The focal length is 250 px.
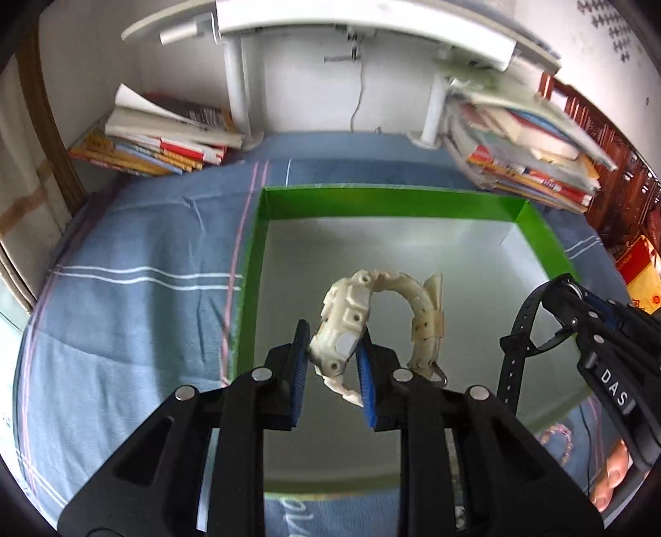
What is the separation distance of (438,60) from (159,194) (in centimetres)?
46.5

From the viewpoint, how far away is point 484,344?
0.19 meters

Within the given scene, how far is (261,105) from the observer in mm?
409

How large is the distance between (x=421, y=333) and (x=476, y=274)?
0.552 feet

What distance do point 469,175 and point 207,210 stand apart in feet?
1.31

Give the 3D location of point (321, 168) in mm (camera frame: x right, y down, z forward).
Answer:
(-12, -126, 326)

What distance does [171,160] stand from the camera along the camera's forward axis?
12.18 inches

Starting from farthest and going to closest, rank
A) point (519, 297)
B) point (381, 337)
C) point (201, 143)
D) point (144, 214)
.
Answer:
1. point (201, 143)
2. point (144, 214)
3. point (519, 297)
4. point (381, 337)

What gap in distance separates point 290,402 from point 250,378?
0.01 meters

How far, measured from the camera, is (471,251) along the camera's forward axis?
0.834 feet

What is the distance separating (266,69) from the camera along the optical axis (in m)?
0.35

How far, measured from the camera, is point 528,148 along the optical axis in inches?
9.72

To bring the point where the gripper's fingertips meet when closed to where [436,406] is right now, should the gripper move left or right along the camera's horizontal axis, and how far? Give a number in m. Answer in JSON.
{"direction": "right", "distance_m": 0.030}

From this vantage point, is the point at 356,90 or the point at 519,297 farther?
the point at 356,90

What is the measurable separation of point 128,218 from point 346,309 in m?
0.36

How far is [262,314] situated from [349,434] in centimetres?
10.8

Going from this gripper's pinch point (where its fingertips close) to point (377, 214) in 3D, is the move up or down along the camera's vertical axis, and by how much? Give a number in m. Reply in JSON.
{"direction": "up", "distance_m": 0.077}

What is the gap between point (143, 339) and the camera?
177mm

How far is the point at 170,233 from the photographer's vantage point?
0.26 metres

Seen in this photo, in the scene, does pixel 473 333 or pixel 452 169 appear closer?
pixel 473 333

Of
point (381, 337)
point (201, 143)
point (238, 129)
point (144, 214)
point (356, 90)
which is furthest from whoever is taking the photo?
point (356, 90)

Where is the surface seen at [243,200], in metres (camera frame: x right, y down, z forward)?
(-0.106, -0.077, 0.294)

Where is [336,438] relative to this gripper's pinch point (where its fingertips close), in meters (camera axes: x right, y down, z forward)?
(0.005, 0.087, 0.015)

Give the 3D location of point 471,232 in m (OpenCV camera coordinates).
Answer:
(0.152, -0.032, 0.242)

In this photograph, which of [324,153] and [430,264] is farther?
[324,153]

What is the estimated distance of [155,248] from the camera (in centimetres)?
24.2

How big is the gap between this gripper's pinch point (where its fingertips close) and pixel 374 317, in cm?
8.5
